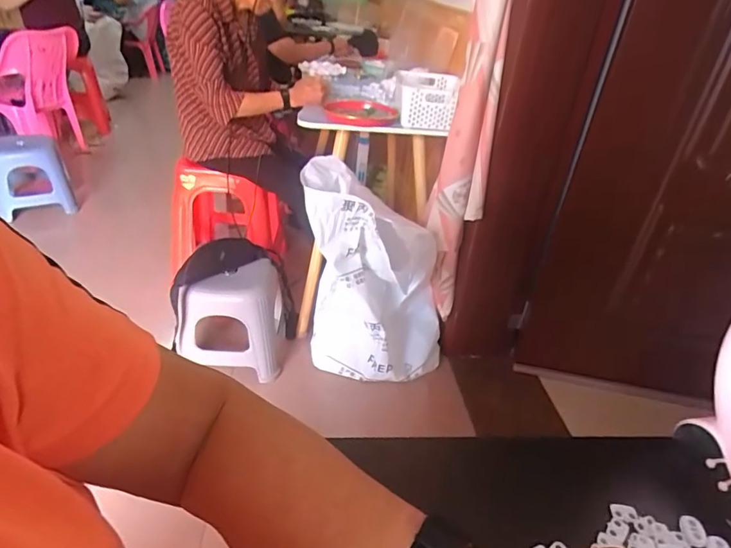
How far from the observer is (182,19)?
51.10 inches

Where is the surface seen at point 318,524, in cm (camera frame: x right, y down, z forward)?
(-2.7, 14.3, 27.0)

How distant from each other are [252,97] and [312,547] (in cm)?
133.0

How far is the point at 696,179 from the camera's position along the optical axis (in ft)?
3.853

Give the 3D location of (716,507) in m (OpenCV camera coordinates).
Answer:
(0.270, 0.180, 0.364)

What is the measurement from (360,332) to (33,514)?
121.0 centimetres

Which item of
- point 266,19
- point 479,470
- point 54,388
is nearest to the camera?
point 54,388

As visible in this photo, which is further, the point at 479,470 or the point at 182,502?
the point at 479,470

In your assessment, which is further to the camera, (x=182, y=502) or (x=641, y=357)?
(x=641, y=357)

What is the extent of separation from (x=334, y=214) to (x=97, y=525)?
103.4 centimetres

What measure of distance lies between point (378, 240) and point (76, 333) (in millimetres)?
1067

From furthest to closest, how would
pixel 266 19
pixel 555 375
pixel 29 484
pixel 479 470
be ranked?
pixel 266 19 → pixel 555 375 → pixel 479 470 → pixel 29 484

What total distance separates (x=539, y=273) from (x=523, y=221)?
18.2cm

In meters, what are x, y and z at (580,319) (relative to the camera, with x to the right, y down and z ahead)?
(0.688, 0.147, 1.516)

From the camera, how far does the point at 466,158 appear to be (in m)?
1.262

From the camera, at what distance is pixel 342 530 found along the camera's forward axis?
0.265 metres

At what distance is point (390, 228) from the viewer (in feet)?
4.110

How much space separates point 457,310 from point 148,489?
134.7 cm

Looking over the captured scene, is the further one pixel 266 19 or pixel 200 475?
pixel 266 19

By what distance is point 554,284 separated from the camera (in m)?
1.550

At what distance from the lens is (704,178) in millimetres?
1166

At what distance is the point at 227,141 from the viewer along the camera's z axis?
4.896ft

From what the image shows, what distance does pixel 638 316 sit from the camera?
1.436 meters
